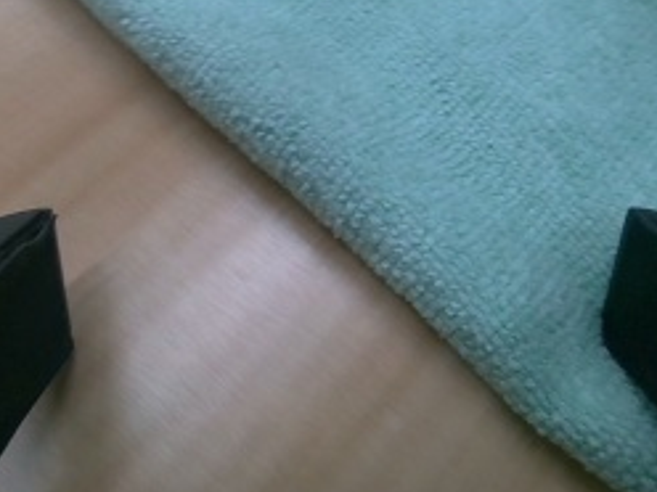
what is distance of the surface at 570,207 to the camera Approx. 9.7 cm
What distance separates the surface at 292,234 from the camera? Approx. 10.5 cm
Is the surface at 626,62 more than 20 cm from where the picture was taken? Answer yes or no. No
